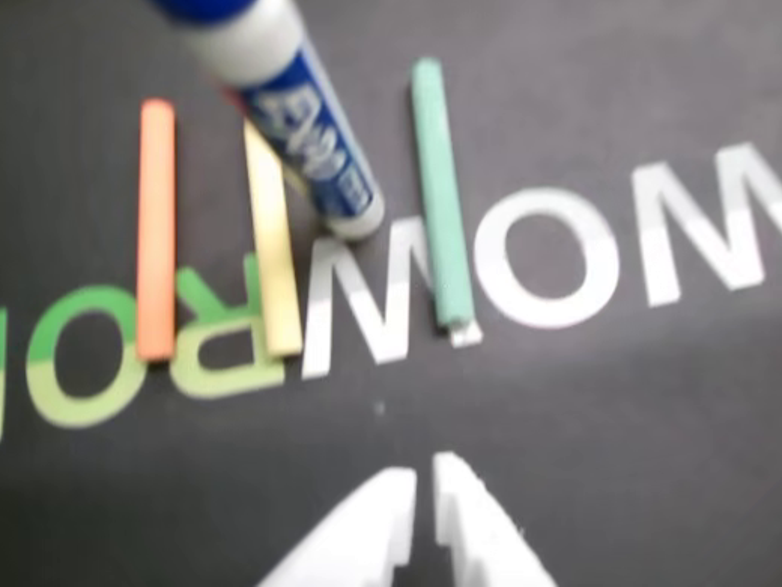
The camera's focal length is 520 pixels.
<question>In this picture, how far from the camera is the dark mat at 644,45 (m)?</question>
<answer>0.161m</answer>
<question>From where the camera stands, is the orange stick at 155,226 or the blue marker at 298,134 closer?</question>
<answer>the blue marker</answer>
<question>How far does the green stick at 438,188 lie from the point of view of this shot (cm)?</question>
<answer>14.5cm</answer>
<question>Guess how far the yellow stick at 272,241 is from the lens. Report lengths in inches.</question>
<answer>5.8in</answer>
